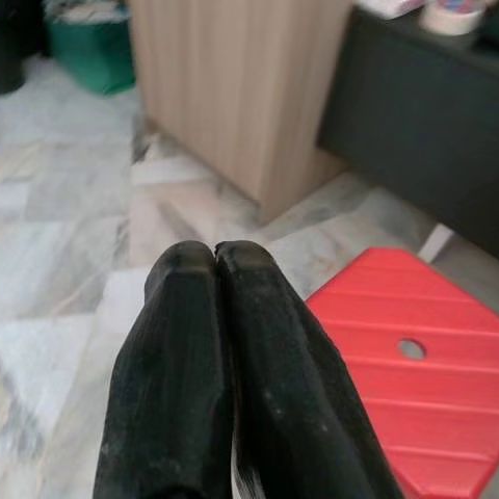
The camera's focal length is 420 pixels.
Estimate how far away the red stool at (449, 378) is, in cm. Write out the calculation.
True span ~ 29.5 cm
Opposite edges: (382, 248), (496, 468)
Span in pixels = sqrt((496 - 382)**2 + (468 - 248)**2) = 248 px
Depth = focal length * true span / span in pixels = 420 * 29.5 / 248 = 50.0 cm
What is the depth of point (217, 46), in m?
0.96
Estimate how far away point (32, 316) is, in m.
1.05
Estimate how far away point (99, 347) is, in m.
1.00
